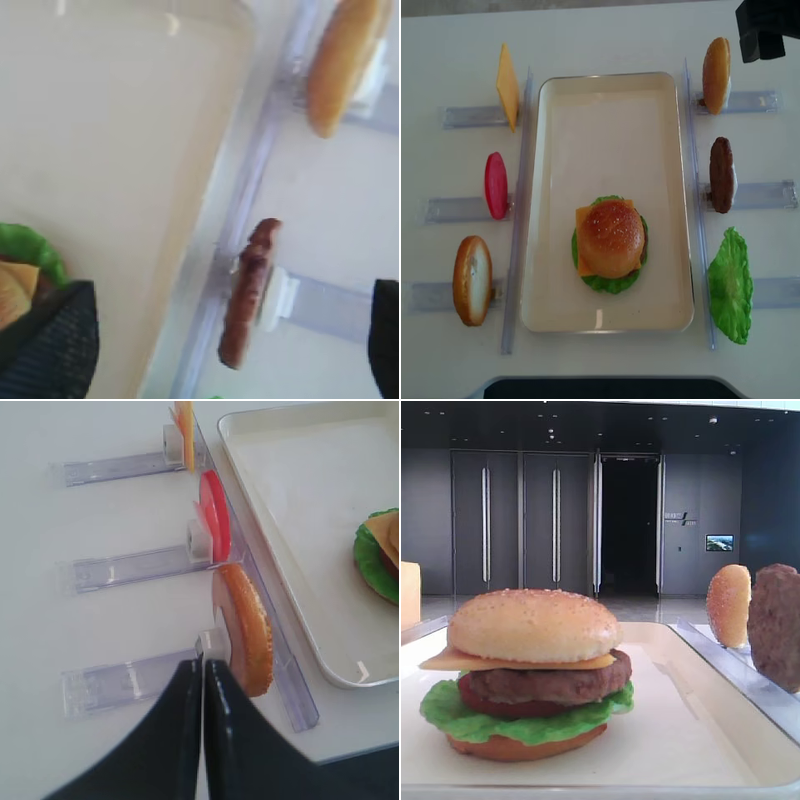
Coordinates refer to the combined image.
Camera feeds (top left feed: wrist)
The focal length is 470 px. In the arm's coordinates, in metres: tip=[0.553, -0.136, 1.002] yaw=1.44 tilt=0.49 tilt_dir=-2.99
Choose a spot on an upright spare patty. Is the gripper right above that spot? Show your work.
Upright spare patty: at (246, 292)
Going straight down, the gripper lands at: (267, 284)
Gap right in the image ≈ -0.011 m
Gap up in the image ≈ -0.003 m
Image right, in the arm's axes = (cos(yaw), sin(yaw)) = (cos(1.44), sin(1.44)) = (0.130, 0.991)
Image up, in the arm's axes = (-sin(yaw), cos(yaw)) = (-0.991, 0.130)
Move = gap right × image right + gap up × image up = -0.011 × (0.130, 0.991) + (-0.003) × (-0.991, 0.130) = (0.002, -0.011) m
Goal = tip + move = (0.553, -0.136) + (0.002, -0.011) = (0.555, -0.147) m
Distance to move = √(0.002² + (-0.011)²) = 0.011 m
Lined up (within 0.02 m)? 0.011 < 0.02, so yes
